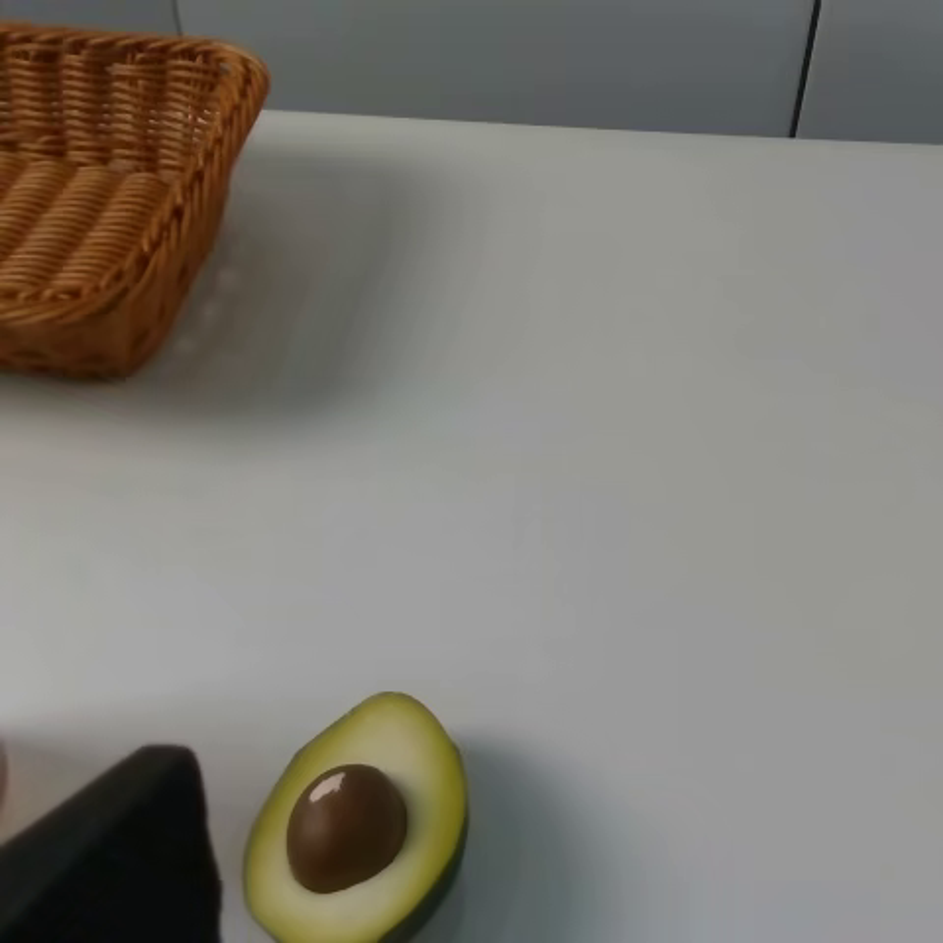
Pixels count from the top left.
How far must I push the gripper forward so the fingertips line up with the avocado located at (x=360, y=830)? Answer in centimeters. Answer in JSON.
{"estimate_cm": 17.4}
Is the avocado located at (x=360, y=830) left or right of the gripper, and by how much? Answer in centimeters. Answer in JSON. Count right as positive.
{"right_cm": -7.9}
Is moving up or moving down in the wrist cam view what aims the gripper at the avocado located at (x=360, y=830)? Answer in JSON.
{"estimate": "down"}
